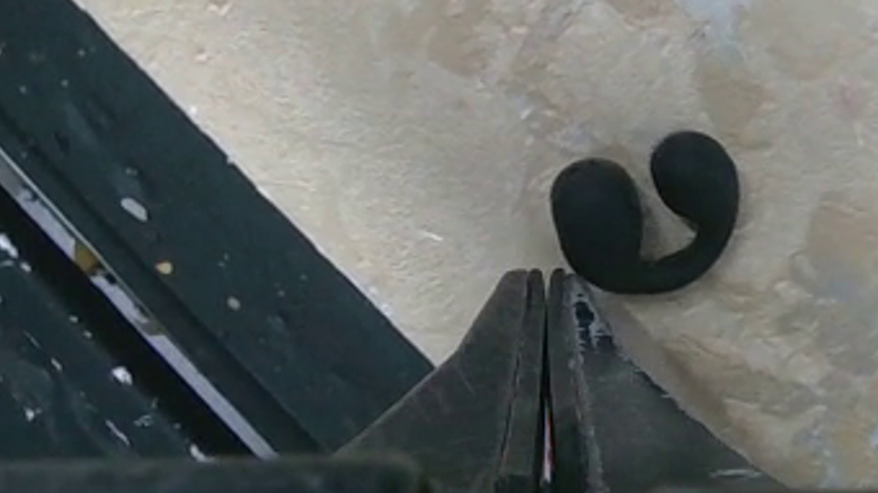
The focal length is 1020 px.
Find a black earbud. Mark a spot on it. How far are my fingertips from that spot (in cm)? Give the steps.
Where the fingertips would meet: at (548, 295), depth ≈ 14.9 cm
Black earbud: at (597, 210), depth ≈ 14.8 cm
Forward = object depth - fingertip depth = 14.8 - 14.9 = -0.1 cm
Right of the fingertips ≈ 0.7 cm
Down from the fingertips ≈ -1.2 cm
Total distance = √(forward² + right² + down²) = √((-0.1)² + 0.7² + (-1.2)²) = 1.4 cm
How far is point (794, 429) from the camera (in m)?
0.149
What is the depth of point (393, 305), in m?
0.164
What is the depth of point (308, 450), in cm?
17.3
